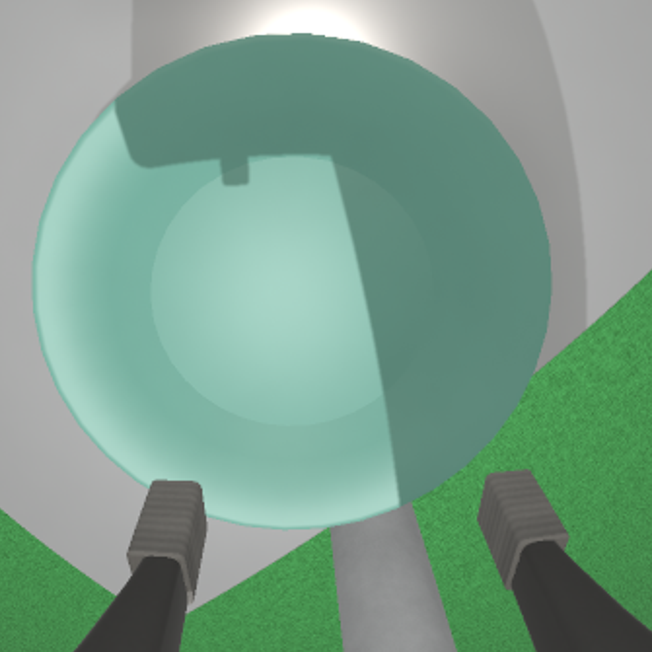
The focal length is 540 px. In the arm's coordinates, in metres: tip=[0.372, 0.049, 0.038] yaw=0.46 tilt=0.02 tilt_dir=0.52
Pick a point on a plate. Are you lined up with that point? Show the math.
Plate: at (292, 281)
Going straight down, the gripper lands at: (312, 284)
Offset right in the image ≈ -0.007 m
Offset up in the image ≈ 0.001 m
Image right, in the arm's axes = (cos(yaw), sin(yaw)) = (cos(0.46), sin(0.46)) = (0.896, 0.444)
Image up, in the arm's axes = (-sin(yaw), cos(yaw)) = (-0.444, 0.896)
Move = offset right · image right + offset up · image up = -0.007 · (0.896, 0.444) + 0.001 · (-0.444, 0.896) = (-0.007, -0.002) m
New position = tip + move = (0.372, 0.049) + (-0.007, -0.002) = (0.365, 0.047) m
Distance to move = √((-0.007)² + (-0.002)²) = 0.007 m
Lined up (within 0.02 m)? 0.007 < 0.02, so yes
